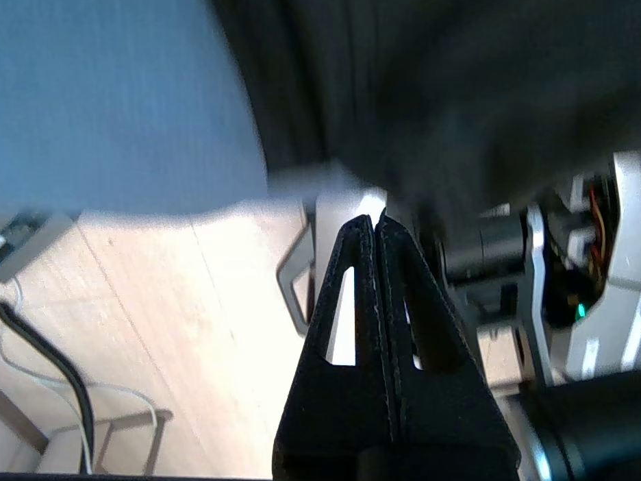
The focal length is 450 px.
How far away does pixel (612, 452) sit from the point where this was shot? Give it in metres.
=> 0.311 metres.
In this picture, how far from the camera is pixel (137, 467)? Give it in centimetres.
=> 126.5 centimetres.
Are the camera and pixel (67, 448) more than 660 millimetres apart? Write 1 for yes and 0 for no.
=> 1
